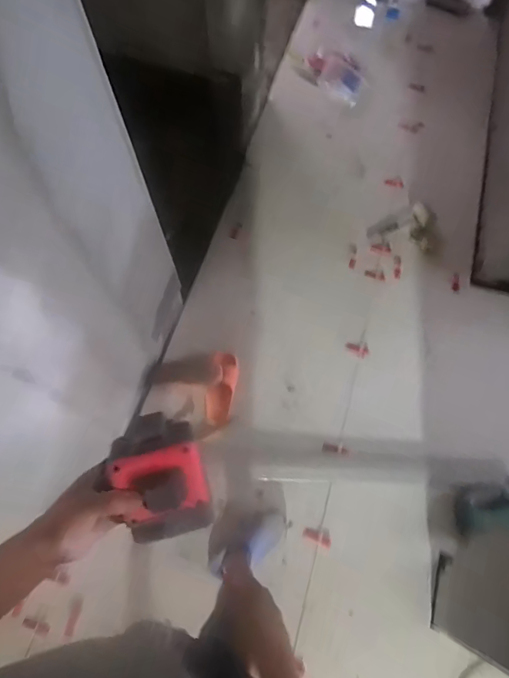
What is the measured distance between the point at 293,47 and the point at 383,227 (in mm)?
1187

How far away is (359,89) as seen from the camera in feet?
6.597

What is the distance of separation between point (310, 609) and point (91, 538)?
1050mm

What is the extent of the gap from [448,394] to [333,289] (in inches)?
25.26

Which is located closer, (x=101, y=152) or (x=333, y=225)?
(x=101, y=152)

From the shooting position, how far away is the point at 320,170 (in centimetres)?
192.1

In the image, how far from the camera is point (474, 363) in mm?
1675

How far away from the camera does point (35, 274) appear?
2.593 ft

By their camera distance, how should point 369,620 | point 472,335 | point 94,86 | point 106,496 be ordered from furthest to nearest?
point 472,335, point 369,620, point 94,86, point 106,496

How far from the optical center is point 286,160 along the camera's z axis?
198.5 cm

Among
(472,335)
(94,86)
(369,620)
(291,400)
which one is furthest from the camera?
(472,335)

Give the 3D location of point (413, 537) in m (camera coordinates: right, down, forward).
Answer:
(0.495, 0.618, 1.316)

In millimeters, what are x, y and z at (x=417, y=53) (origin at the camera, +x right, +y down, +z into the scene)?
(803, -1408, 2081)

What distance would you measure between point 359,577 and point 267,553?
0.286 metres

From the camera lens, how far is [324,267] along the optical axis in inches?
63.97

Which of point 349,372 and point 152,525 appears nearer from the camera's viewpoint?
point 152,525

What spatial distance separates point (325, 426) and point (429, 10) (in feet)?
7.179

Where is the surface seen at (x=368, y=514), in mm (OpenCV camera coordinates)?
(364, 559, 1346)

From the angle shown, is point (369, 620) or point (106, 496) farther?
point (369, 620)

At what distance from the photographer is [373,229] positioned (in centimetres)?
171.4

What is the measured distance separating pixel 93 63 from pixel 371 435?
1.269 meters

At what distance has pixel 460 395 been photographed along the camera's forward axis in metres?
1.686

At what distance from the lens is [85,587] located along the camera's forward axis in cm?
129.5
